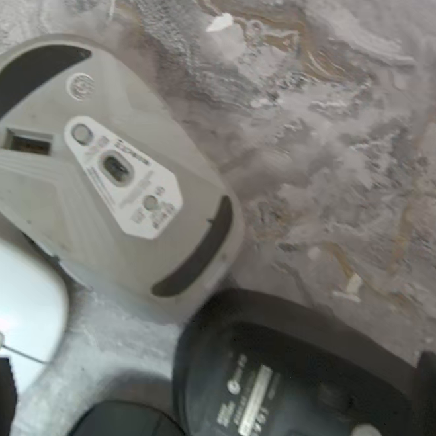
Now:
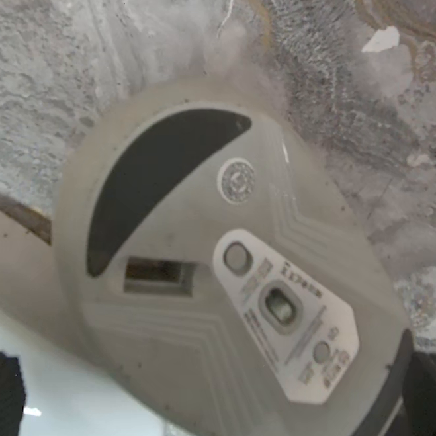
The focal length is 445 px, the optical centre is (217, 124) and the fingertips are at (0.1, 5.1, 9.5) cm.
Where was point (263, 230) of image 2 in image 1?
[101, 117]
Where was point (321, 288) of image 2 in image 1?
[148, 159]
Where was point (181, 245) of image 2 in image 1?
[41, 123]
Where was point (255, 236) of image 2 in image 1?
[95, 121]
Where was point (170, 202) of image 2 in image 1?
[34, 97]
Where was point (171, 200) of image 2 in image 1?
[34, 96]
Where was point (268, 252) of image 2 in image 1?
[105, 132]
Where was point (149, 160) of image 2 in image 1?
[20, 73]
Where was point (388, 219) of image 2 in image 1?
[242, 148]
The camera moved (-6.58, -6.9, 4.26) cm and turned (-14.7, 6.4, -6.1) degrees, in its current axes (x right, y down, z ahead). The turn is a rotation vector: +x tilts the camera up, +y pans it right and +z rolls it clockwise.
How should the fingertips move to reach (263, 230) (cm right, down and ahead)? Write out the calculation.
In image 1: (101, 117)
Lens distortion: small
Corrected for the turn = (101, 117) rotated by (14.7, -6.4, 6.1) degrees = (48, -19)
Shift in y = -19 - 230 = -249 px
Pixels from centre = -19 - 124 = -143 px
Depth = (focal length * move down - pixels from centre * move ahead) / shift = (445 * (-6.9) - (-143) * 4.26) / (-249) = (-3070.5 - (-609.18)) / (-249) = -2461.32 / (-249) = 9.9 cm
Right of the camera ~ 1.0 cm
Down from the camera ~ 2.2 cm
Offset = (right, down, depth) - fingertips = (1.0, 2.2, 9.9) - (0.1, 5.1, 9.5) = (0.9, -2.9, 0.4) cm
If I closed now, would that point be between the fingertips? no
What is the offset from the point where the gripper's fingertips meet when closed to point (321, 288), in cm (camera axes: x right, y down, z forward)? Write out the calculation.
In image 1: (148, 159)
Lens distortion: small
Corrected for the turn = (148, 159) rotated by (14.7, -6.4, 6.1) degrees = (97, 33)
Shift in y = 33 - 288 = -255 px
Pixels from centre = 33 - 124 = -91 px
Depth = (focal length * move down - pixels from centre * move ahead) / shift = (445 * (-6.9) - (-91) * 4.26) / (-255) = (-3070.5 - (-387.66)) / (-255) = -2682.84 / (-255) = 10.5 cm
Right of the camera ~ 2.5 cm
Down from the camera ~ 3.6 cm
Offset = (right, down, depth) - fingertips = (2.5, 3.6, 10.5) - (0.1, 5.1, 9.5) = (2.4, -1.5, 1.0) cm
If I closed now, would that point be between the fingertips? no
